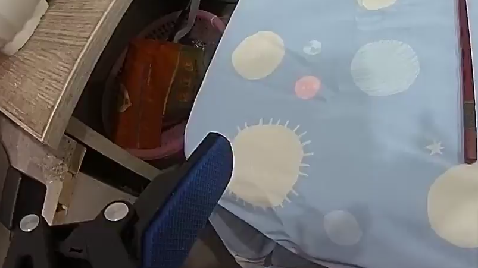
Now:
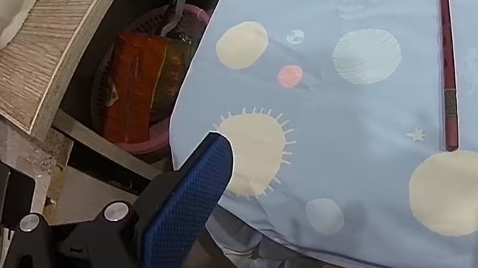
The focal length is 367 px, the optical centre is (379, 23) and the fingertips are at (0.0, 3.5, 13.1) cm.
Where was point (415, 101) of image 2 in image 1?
[433, 113]
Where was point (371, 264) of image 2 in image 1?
out of view
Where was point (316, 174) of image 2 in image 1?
[332, 185]
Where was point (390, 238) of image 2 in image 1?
[404, 249]
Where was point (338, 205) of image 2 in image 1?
[355, 217]
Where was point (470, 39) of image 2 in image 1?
out of view
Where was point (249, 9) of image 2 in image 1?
[264, 19]
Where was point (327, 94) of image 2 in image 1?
[343, 105]
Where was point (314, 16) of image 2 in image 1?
[330, 26]
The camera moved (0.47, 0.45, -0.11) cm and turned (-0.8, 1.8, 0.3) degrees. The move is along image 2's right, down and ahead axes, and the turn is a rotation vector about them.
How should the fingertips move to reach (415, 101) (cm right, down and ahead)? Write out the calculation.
Same point in image 1: (433, 113)
Lens distortion: small
Without the rotation = (433, 113) rotated by (0.8, -1.8, -0.3) degrees = (422, 107)
Parallax in x = 422 − 415 = 7 px, too small to triangulate
Estimated depth ≈ 23.3 cm
Right of the camera = (x − centre x) × depth / focal length = (415 − 379) × 23.3 / 367 = 2.3 cm
Down from the camera = (y − centre y) × depth / focal length = (101 − 23) × 23.3 / 367 = 5.0 cm
From the fingertips = (right, down, depth) − fingertips = (2.3, 5.0, 23.3) − (0.0, 3.5, 13.1) = (2.3, 1.5, 10.2) cm
If I closed now, would that point be between the fingertips? no
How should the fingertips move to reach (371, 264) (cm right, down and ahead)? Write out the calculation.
Same point in image 1: out of view, so can't triangulate
Estimated depth ≈ 18.7 cm
Right of the camera ≈ -0.5 cm
Down from the camera ≈ 14.6 cm
From the fingertips = (right, down, depth) − fingertips = (-0.5, 14.6, 18.7) − (0.0, 3.5, 13.1) = (-0.5, 11.1, 5.6) cm
If I closed now, would that point be between the fingertips? no
